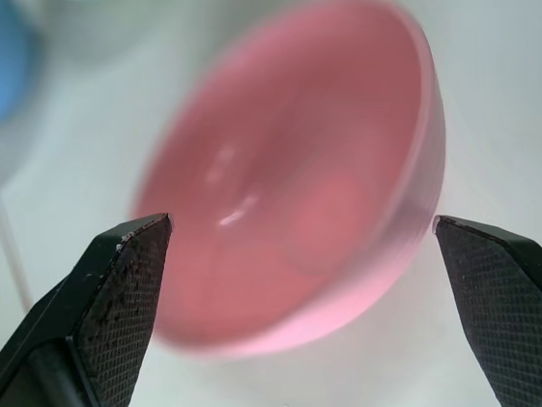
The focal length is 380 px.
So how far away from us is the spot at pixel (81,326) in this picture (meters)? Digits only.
0.057
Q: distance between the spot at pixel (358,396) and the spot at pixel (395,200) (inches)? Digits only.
3.4
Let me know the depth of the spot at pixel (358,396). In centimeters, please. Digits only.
14.4
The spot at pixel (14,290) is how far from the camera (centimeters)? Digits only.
24.1
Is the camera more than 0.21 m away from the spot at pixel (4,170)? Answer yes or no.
yes
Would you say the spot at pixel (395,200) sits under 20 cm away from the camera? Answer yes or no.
yes
